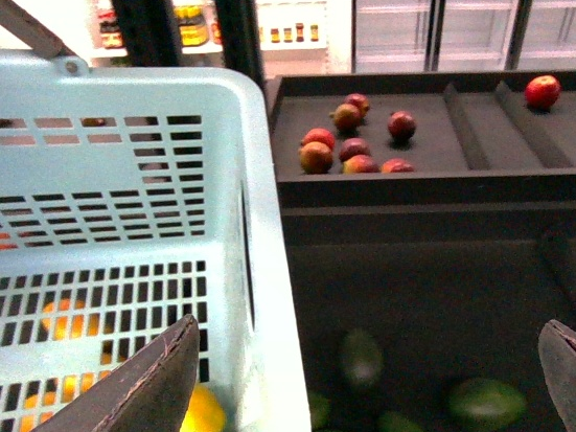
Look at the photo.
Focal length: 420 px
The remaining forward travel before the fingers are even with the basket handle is 8 in.
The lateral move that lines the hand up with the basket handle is 8 in to the left.
